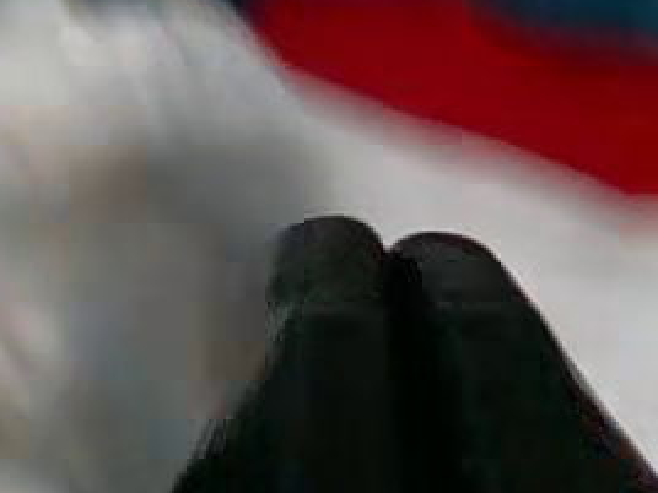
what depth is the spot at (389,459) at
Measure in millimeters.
about 62 millimeters

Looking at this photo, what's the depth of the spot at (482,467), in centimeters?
about 6.3 centimeters

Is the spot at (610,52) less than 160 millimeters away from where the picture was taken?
no

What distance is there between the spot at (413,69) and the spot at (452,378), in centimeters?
about 15.4 centimeters

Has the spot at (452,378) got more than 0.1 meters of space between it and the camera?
no

